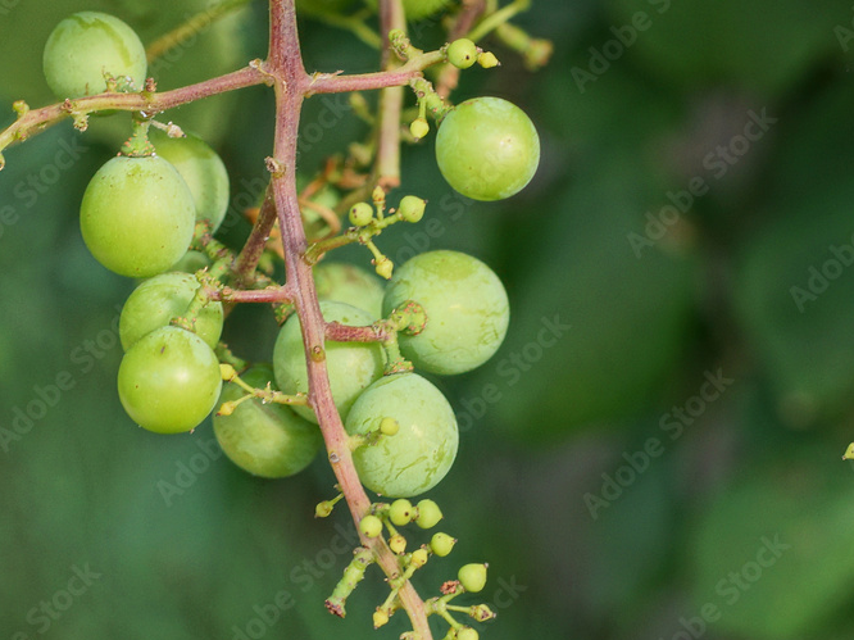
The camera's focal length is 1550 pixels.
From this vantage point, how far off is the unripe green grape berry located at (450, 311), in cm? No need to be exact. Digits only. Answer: 18
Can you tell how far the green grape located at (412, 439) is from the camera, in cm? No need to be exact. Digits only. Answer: 17
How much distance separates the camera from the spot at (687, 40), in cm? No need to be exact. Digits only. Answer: 26
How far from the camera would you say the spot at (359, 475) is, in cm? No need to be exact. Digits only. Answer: 17
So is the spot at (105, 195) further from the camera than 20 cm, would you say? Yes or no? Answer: no
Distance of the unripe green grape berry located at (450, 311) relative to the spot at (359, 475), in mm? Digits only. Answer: 23
